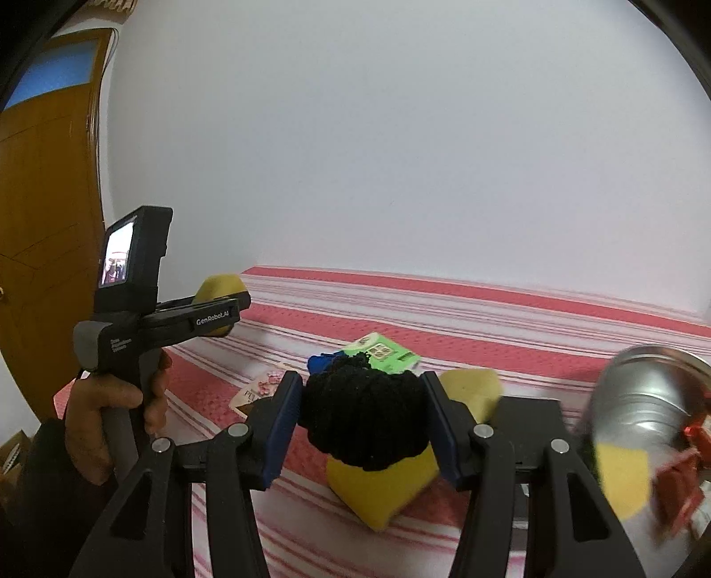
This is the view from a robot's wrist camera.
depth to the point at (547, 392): 21 centimetres.
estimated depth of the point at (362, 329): 35 centimetres.
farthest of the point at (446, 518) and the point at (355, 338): The point at (355, 338).
